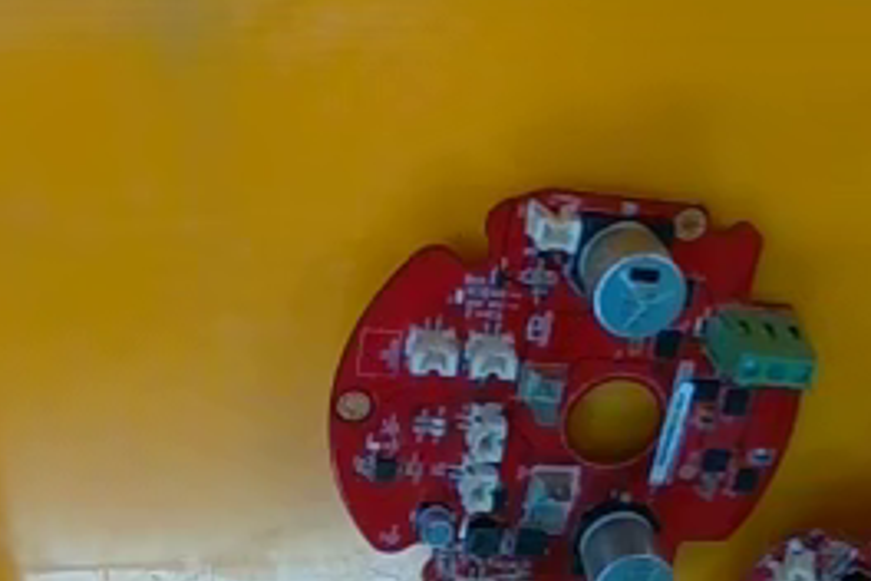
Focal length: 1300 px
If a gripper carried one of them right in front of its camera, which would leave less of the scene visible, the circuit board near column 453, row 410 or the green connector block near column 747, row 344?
the circuit board
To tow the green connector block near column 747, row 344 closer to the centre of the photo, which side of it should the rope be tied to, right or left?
left
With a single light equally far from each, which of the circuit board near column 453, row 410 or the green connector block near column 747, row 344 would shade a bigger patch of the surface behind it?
the circuit board
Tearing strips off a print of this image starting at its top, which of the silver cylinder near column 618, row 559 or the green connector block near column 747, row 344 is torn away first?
the green connector block
